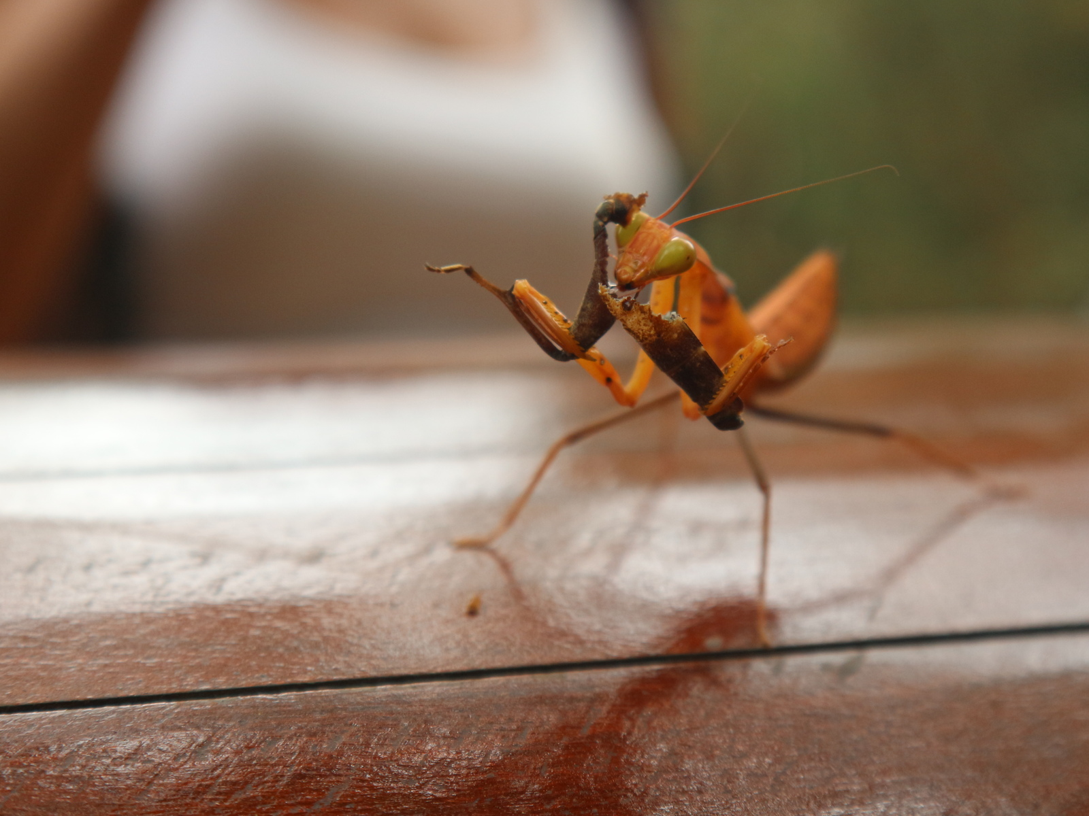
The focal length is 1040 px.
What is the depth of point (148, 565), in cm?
8.4
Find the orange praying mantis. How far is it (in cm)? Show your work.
Pixel: (691, 337)
Opposite edges: (430, 268), (974, 472)
Apparent span = sqrt((974 - 430)^2 + (472 - 268)^2) = 581 px
Physical span: about 4.1 cm
Depth = focal length * physical span / apparent span = 1040 * 4.1 / 581 = 7.3 cm
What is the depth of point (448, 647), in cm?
7.9
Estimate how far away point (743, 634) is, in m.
0.084
